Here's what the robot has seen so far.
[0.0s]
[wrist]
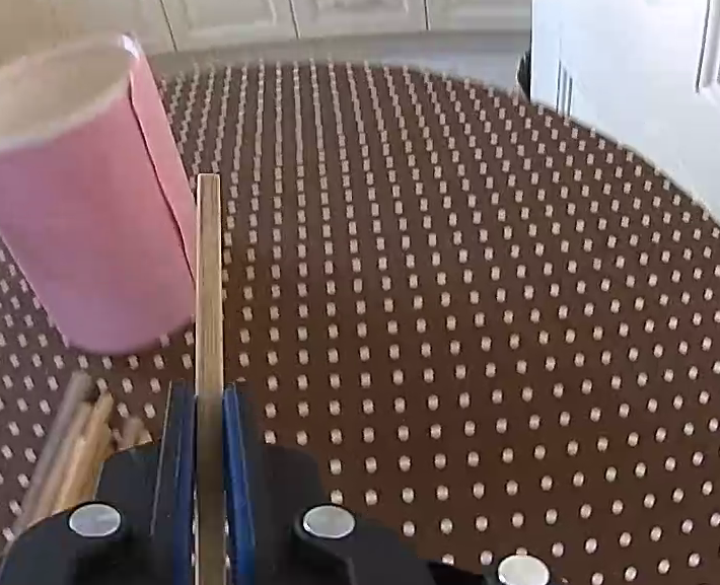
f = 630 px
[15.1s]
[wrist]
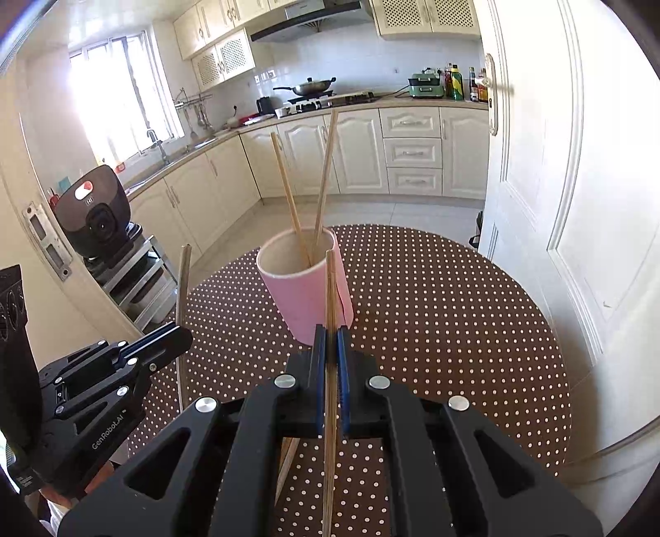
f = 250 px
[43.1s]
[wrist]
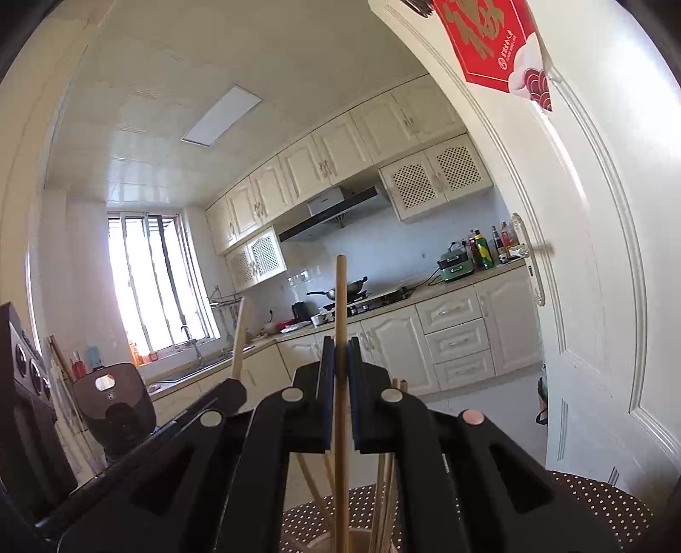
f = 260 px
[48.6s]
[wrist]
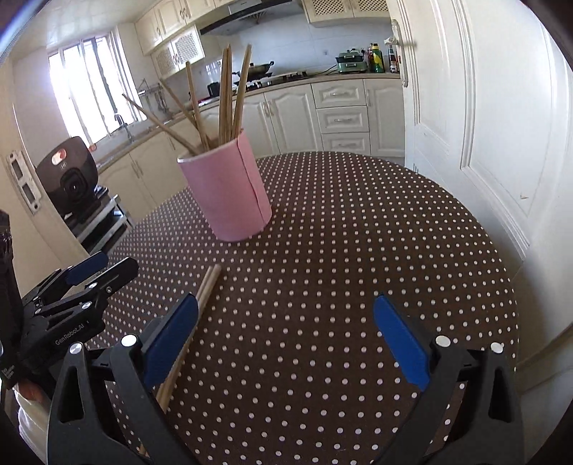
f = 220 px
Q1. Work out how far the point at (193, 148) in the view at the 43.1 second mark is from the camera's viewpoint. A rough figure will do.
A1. Maybe 1577 mm.

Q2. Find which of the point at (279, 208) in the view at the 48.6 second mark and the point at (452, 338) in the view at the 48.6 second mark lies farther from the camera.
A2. The point at (279, 208) in the view at the 48.6 second mark is deeper.

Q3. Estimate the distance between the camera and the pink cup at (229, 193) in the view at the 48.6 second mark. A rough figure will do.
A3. 218 mm from the camera.

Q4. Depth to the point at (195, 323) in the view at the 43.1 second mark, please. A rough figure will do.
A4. The camera is 2191 mm from the point at (195, 323) in the view at the 43.1 second mark.

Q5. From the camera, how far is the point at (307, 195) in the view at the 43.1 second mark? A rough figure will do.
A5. Close to 2020 mm.

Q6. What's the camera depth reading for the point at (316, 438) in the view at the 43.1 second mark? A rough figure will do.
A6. Around 68 mm.

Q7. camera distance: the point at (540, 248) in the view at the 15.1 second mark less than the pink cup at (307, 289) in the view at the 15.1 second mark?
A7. Nope.

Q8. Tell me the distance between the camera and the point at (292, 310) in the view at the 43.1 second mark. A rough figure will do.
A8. 2529 mm from the camera.

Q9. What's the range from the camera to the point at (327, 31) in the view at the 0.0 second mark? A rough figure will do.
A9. Around 1785 mm.

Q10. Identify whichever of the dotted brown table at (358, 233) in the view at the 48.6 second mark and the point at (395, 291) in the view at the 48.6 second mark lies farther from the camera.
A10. The dotted brown table at (358, 233) in the view at the 48.6 second mark is more distant.

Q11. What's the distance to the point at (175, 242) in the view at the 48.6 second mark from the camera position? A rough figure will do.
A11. 289 mm or so.

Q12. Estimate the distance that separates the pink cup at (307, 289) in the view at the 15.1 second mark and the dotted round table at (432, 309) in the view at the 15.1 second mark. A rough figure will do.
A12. That's roughly 158 mm.

